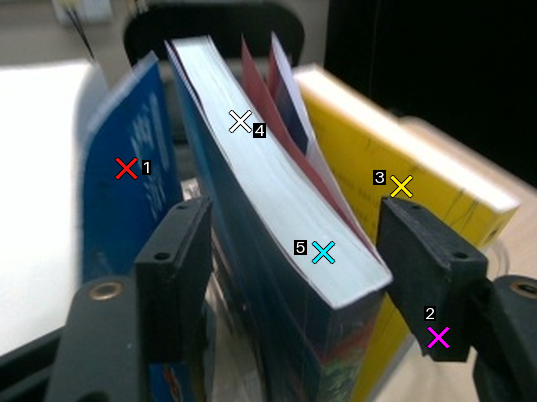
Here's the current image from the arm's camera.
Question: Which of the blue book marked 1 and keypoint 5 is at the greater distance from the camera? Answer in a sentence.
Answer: I think the blue book marked 1.

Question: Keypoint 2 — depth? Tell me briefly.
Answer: Around 2.9 inches.

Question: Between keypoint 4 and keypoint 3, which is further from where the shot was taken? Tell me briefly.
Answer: Farther: keypoint 3

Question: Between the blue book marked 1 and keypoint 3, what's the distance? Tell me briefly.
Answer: Somewhere around 4.7 inches.

